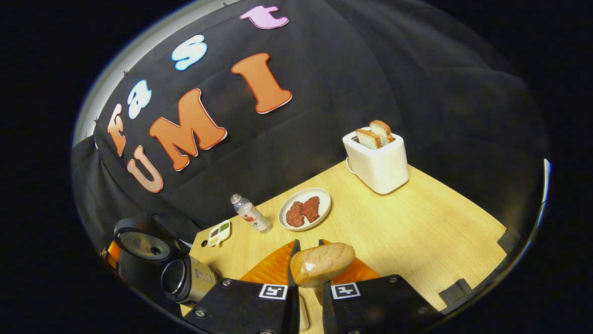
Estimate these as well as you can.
Not the pixel distance, the real one: how far is the small bottle seen at 250,214 from the wooden table seen at 412,226, in centimeters? Round it.
Answer:
47 cm
From where this photo was taken, how far away is the point at 381,56, in centimeters? Round it.
Answer:
51 cm
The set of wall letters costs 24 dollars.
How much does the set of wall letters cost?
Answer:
The set of wall letters costs 24 dollars.
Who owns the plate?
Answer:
Can't tell from the photo
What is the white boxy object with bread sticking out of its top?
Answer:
A toaster
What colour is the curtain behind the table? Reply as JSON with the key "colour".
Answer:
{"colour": "black"}
